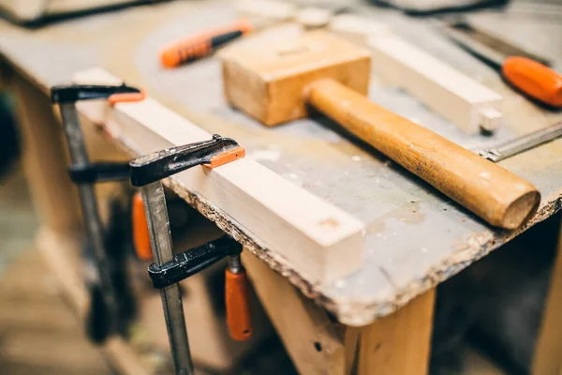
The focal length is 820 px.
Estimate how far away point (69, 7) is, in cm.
116.4
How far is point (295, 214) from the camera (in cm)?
64.0
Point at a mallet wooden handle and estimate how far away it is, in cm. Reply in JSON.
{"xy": [430, 156], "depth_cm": 70.8}
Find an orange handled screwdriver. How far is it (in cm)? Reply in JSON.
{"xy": [202, 43], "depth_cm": 100.4}
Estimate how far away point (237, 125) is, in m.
0.848
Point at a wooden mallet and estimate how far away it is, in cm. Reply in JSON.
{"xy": [378, 127], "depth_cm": 75.8}
